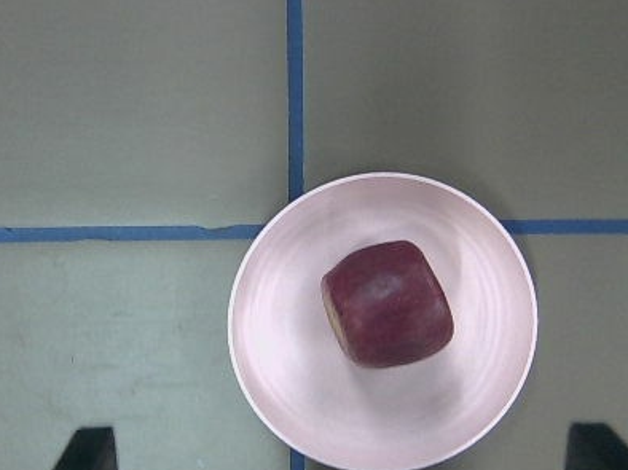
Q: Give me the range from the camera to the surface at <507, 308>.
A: Roughly 0.487 meters.
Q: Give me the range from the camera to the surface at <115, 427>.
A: Roughly 0.497 meters.
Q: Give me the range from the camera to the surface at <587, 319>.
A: Roughly 0.507 meters.
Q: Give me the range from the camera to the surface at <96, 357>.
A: Roughly 0.492 meters.
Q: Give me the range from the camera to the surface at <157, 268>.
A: Roughly 0.488 meters.
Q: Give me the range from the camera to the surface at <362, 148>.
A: Roughly 0.488 meters.
